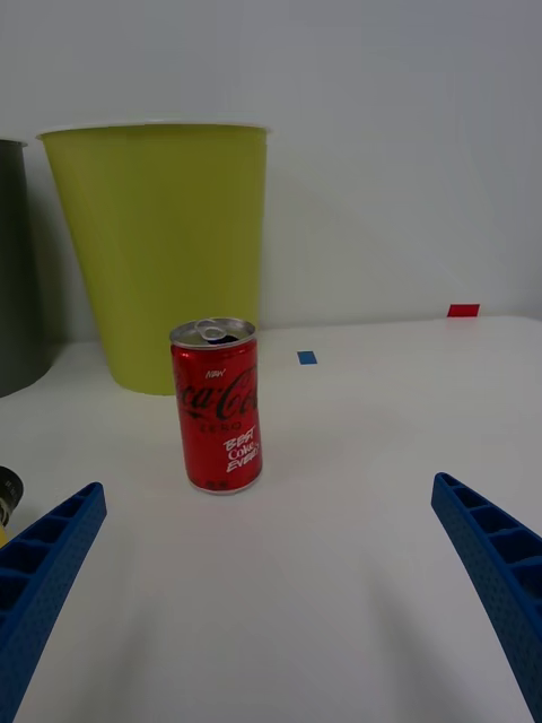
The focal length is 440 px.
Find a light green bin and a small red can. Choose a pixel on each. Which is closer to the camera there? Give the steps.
Light green bin: pixel (151, 229), depth ≈ 35.2 cm
Small red can: pixel (215, 375), depth ≈ 24.9 cm
Compare the depths: 24.9 < 35.2
Answer: small red can
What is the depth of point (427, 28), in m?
0.464
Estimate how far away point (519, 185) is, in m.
0.547
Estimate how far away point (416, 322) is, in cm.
59.7
